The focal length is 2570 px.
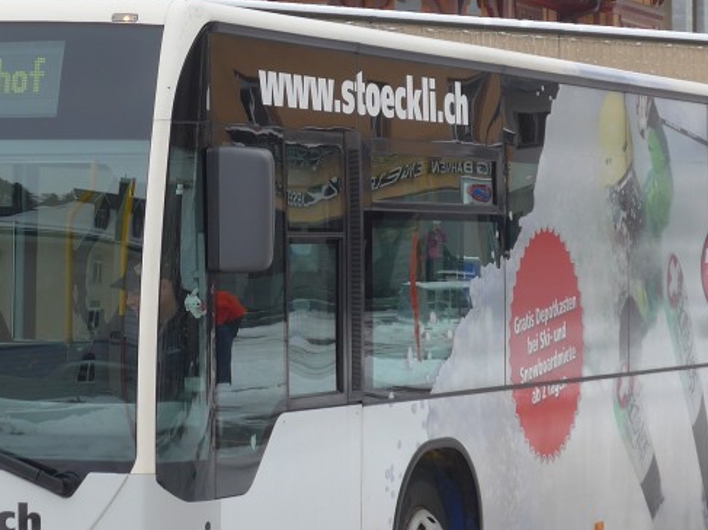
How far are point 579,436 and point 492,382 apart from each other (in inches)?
45.5

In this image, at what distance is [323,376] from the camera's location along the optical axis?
1037cm

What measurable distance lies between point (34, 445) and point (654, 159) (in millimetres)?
5531

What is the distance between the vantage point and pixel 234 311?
9.70 meters

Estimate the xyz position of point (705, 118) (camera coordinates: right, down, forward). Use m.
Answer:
(2.01, -0.84, 14.73)

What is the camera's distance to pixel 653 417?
13841 mm

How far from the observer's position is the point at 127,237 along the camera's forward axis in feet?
30.7

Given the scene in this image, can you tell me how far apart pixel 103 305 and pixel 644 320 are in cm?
504

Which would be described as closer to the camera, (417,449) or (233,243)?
(233,243)

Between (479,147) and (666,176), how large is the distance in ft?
8.36

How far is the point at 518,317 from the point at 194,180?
305 cm

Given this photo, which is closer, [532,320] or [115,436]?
[115,436]

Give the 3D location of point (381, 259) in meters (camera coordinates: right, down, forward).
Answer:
(0.12, -0.02, 10.86)

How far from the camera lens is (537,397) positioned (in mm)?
12374

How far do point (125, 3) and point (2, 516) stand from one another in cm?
197

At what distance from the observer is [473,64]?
11811 millimetres

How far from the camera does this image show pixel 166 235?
9365mm

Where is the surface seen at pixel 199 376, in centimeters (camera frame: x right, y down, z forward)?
(-57, 41, 947)

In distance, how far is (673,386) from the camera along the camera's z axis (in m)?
14.1

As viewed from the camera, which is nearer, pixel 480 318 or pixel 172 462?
pixel 172 462

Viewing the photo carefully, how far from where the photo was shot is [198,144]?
955 cm
